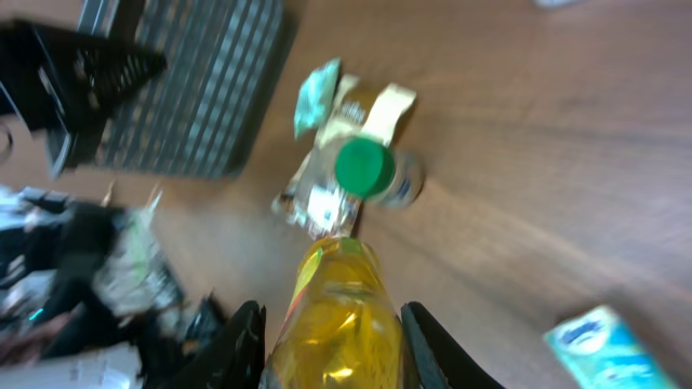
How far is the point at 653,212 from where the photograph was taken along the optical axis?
267 millimetres

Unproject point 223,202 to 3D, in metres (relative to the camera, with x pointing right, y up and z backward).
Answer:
(-0.240, -0.019, -0.704)

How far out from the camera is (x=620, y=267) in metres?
0.27

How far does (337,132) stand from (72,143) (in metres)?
0.37

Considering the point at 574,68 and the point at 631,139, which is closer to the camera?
the point at 631,139

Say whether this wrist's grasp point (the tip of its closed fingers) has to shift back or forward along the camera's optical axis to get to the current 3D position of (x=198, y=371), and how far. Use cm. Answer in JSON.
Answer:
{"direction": "back", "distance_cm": 3.7}

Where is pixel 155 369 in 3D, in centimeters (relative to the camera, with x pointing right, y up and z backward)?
(-24.2, -22.7, -44.7)

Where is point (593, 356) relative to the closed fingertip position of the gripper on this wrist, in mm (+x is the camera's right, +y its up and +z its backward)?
(183, -84, -158)

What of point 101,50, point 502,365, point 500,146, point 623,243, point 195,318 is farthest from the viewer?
point 195,318

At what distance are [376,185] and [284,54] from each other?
40.3 cm

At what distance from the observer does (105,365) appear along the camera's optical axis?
416mm

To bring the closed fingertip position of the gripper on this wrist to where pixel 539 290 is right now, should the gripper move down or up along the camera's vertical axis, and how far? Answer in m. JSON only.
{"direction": "down", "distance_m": 0.051}

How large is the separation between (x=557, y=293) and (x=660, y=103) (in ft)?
0.57

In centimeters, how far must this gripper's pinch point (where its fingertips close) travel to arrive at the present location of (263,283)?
50.6

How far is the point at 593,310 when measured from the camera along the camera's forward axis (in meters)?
0.28

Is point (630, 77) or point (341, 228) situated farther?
point (341, 228)

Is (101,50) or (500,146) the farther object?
(500,146)

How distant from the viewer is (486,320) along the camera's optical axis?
13.11 inches

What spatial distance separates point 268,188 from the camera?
2.000 feet

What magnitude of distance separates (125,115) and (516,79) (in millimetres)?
516

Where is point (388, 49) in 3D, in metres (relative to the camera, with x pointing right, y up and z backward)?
(0.063, 0.198, -0.482)

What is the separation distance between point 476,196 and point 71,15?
0.84m

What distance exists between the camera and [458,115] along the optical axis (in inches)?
15.46

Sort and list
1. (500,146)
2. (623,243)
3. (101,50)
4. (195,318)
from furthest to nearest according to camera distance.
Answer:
(195,318), (500,146), (623,243), (101,50)

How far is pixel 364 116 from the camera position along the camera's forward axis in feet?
1.48

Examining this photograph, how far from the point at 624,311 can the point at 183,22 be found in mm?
597

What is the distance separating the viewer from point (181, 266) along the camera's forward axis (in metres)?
0.78
